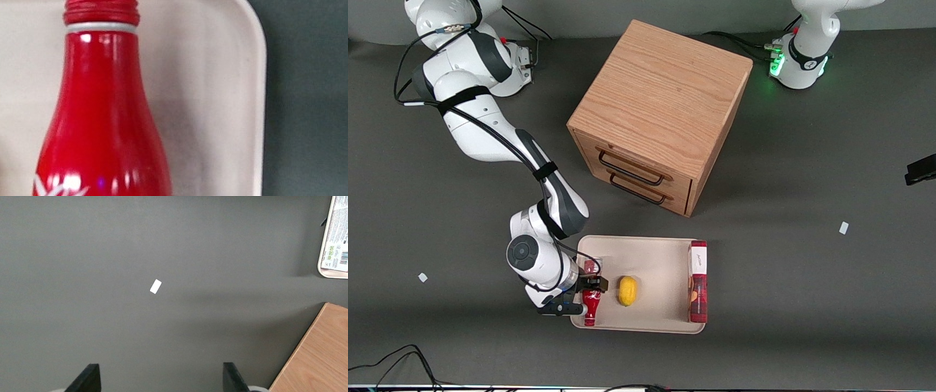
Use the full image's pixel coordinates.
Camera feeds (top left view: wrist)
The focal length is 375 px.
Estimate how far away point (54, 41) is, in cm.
17.9
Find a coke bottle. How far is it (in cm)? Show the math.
Location: (105, 147)
Endpoints: (43, 147), (162, 147)
Size in pixels = 162 - 43 = 119 px
Actual size ≈ 4.3 cm
Distance = focal length * actual size / size in pixels = 375 * 4.3 / 119 = 13.6 cm
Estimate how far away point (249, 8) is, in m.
0.158
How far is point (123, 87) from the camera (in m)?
0.132
